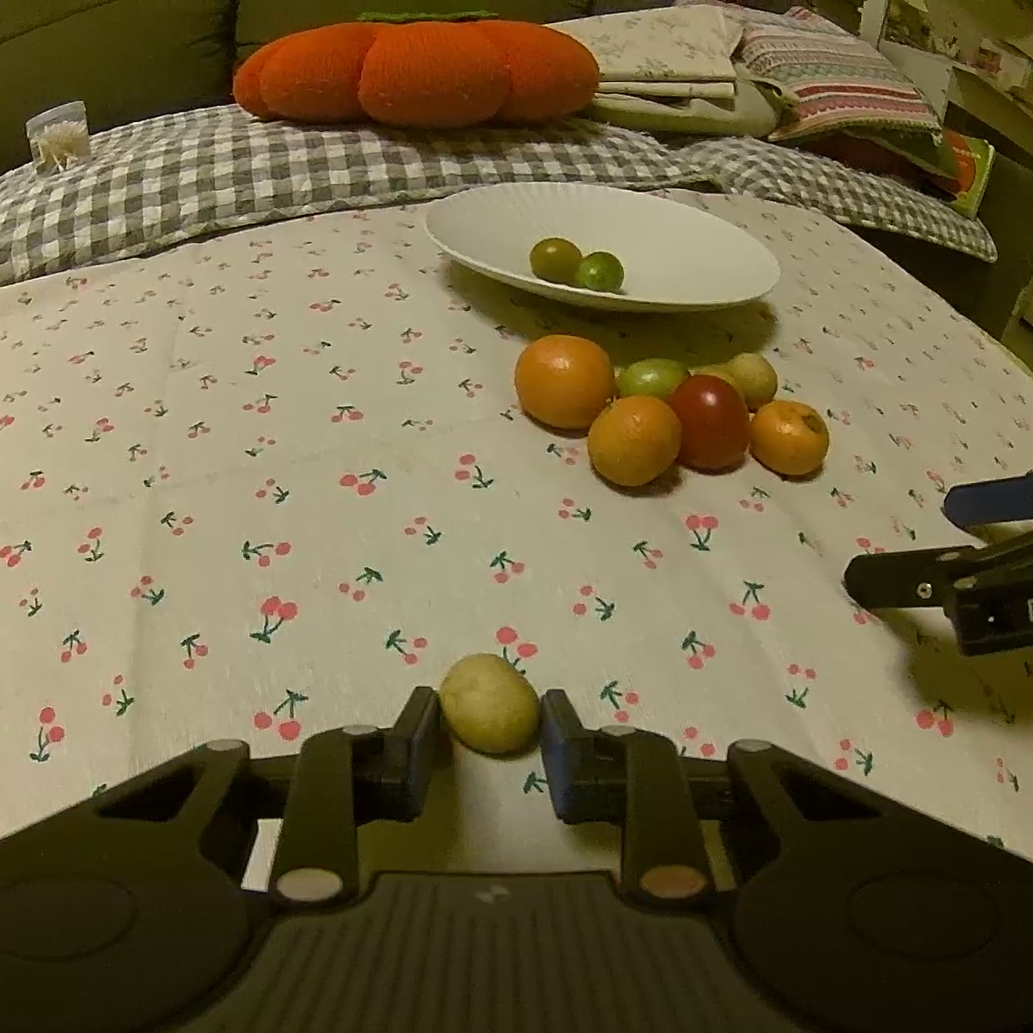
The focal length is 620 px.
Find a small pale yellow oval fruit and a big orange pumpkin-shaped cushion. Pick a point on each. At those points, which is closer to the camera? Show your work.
Small pale yellow oval fruit: at (489, 703), depth ≈ 14.4 cm
Big orange pumpkin-shaped cushion: at (416, 72), depth ≈ 38.1 cm
Compare the depths: 14.4 < 38.1
Answer: small pale yellow oval fruit
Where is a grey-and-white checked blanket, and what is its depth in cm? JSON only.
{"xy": [250, 183], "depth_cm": 39.7}
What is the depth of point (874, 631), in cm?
18.7
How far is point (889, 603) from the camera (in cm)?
17.7
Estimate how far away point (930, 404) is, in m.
0.298
